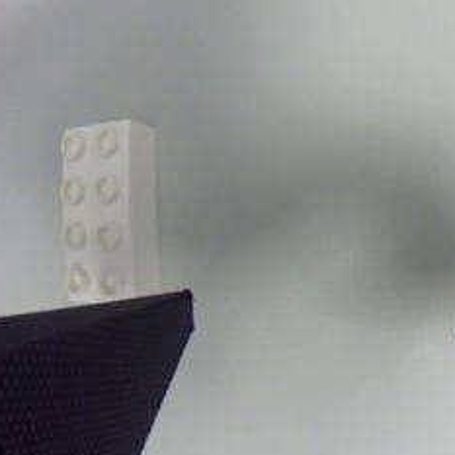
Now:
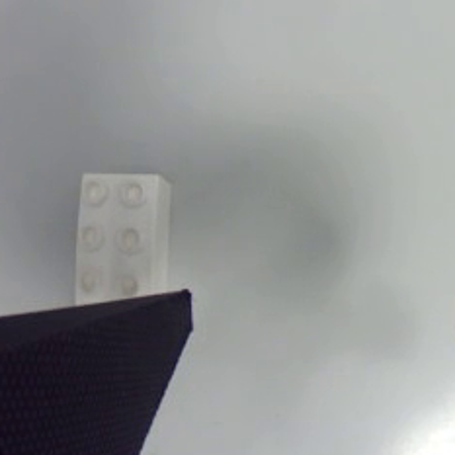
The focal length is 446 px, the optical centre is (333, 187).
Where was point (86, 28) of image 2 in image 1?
out of view
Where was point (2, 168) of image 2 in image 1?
[11, 139]
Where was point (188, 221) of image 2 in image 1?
[173, 164]
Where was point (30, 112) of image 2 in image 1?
[30, 81]
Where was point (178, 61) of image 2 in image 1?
[157, 2]
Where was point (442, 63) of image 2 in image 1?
out of view
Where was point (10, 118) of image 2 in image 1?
[14, 90]
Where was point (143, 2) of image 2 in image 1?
out of view
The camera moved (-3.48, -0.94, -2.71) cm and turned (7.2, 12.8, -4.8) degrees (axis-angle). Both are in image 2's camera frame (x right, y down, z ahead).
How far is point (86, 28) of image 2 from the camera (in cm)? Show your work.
Same point in image 1: out of view, so can't triangulate
Depth by eye ≈ 17.7 cm
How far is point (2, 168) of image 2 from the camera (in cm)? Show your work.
Same point in image 1: (11, 139)
Lens distortion: too large to triangulate
Depth by eye ≈ 16.2 cm
